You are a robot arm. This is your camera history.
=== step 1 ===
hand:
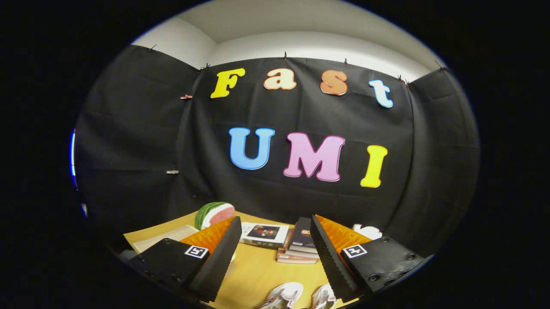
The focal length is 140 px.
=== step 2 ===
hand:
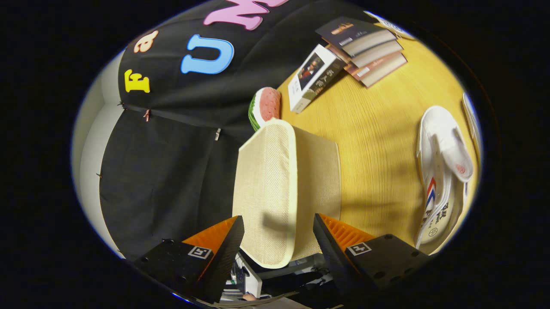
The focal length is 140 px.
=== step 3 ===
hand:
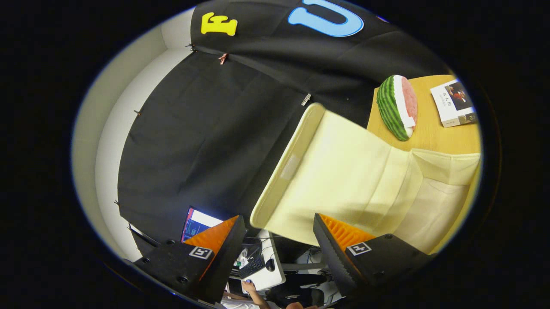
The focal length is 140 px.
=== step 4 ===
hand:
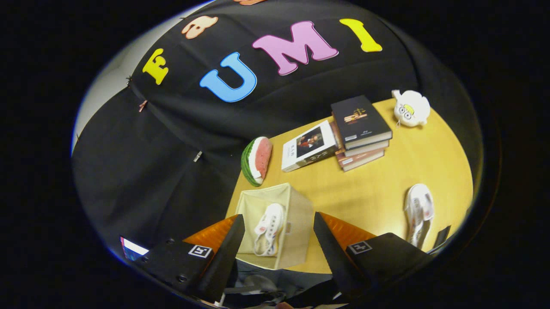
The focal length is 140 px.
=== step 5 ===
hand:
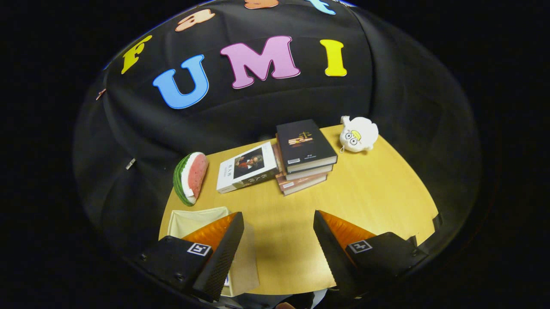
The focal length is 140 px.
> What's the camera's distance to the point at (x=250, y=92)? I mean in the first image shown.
0.930 meters
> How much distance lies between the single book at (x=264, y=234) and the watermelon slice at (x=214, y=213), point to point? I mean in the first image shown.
0.269 meters
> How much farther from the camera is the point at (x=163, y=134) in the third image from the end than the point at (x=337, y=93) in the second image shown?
0.423 meters
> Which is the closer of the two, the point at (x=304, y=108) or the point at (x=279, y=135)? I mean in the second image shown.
The point at (x=279, y=135)
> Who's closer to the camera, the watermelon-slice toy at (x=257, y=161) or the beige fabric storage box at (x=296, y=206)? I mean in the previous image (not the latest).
The beige fabric storage box
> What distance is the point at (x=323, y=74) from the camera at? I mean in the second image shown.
0.292 meters
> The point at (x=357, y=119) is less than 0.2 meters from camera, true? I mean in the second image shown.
No
